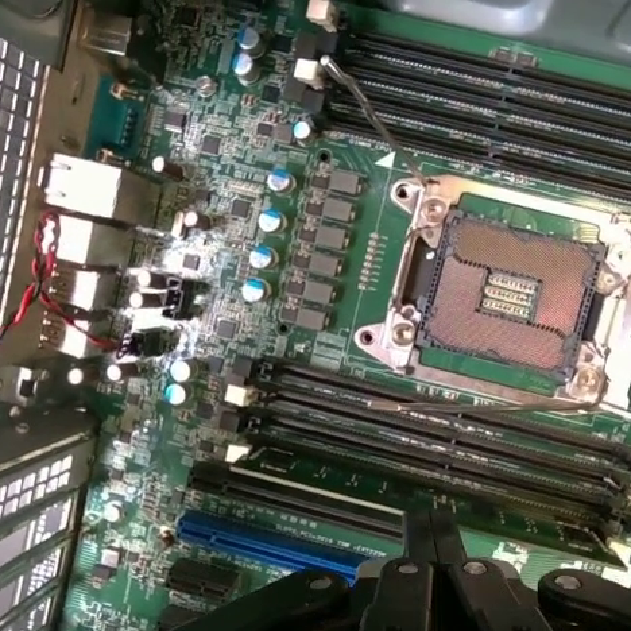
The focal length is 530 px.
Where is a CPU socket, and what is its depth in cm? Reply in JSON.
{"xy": [496, 293], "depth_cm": 19.8}
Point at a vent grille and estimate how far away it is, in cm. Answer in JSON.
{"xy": [0, 80], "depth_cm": 15.1}
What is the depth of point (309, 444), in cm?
20.4
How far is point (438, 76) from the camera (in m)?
0.192
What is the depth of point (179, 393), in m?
0.199
